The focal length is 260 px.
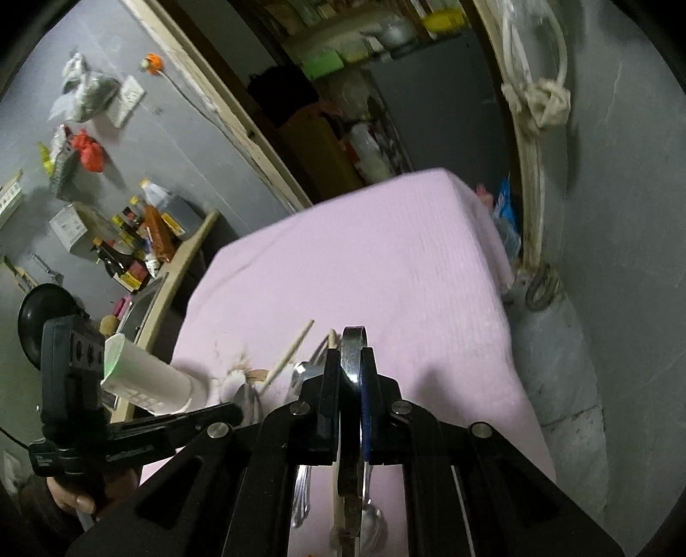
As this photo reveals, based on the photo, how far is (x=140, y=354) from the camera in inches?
8.82

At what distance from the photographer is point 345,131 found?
146.0cm

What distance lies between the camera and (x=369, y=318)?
0.787 feet

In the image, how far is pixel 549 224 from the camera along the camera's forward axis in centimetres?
67.9

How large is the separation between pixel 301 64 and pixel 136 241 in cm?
139.2

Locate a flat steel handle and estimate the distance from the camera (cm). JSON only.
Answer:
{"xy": [354, 343], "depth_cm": 12.0}

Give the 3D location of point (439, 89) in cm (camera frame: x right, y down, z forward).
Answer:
(33.8, -71.2, 69.9)

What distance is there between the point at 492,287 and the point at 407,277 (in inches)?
3.21

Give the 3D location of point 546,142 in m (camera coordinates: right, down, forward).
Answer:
(0.542, -0.393, 0.469)

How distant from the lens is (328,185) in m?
1.52

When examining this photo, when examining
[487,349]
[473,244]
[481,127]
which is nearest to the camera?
[487,349]

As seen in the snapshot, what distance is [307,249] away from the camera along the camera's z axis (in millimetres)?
346

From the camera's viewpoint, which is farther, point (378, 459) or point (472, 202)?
point (472, 202)

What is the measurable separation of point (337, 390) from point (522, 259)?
1106 mm

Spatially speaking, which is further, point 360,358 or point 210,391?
point 210,391

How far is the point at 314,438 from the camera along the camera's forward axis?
6.8cm

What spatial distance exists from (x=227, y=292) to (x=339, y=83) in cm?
168.1

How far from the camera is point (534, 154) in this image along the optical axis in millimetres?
520
